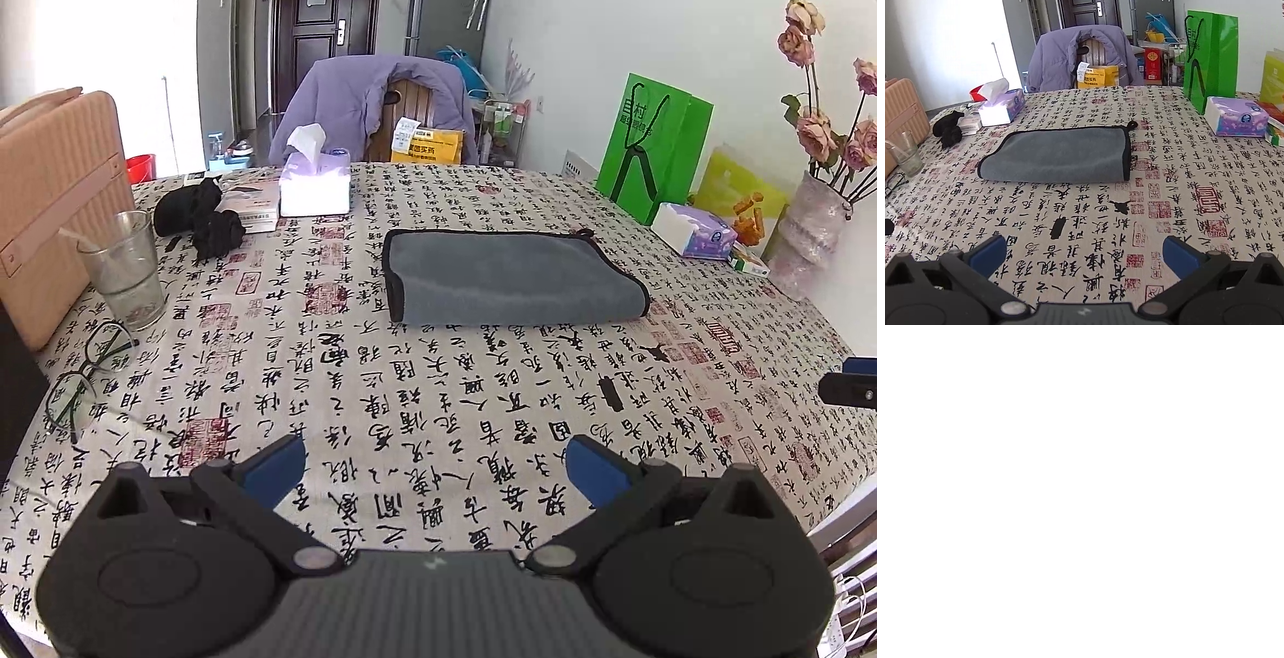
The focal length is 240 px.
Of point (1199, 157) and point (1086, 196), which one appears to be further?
point (1199, 157)

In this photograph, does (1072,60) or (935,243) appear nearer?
(935,243)

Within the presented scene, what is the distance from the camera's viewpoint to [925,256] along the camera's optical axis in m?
0.322

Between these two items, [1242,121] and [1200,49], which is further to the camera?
[1200,49]

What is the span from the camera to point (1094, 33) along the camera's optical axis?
103.8 centimetres

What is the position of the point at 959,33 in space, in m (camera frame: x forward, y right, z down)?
(2.555, -1.653, -1.746)

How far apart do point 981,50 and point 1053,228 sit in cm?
311.5

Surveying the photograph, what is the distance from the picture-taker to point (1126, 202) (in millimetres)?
373

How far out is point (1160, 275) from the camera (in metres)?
0.264

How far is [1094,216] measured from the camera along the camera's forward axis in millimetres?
358

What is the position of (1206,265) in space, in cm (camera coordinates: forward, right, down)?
(7.2, 4.4, 3.6)

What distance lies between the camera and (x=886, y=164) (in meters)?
0.548

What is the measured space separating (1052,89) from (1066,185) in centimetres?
88.6

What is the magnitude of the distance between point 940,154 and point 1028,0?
11.027ft

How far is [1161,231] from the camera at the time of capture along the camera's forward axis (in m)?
0.317

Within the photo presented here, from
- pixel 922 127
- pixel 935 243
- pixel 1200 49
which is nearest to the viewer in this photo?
pixel 935 243

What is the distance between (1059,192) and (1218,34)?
0.504 metres

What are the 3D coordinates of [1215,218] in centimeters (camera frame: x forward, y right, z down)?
(31.7, 19.7, 8.1)

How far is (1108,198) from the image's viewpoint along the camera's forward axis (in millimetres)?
383

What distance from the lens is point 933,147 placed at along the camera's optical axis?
0.654 metres

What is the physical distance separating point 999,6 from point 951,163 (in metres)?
2.670

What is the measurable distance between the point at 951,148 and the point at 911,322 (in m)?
0.678

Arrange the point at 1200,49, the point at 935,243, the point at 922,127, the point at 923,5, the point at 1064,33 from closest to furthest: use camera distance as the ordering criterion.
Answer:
1. the point at 935,243
2. the point at 1200,49
3. the point at 922,127
4. the point at 1064,33
5. the point at 923,5
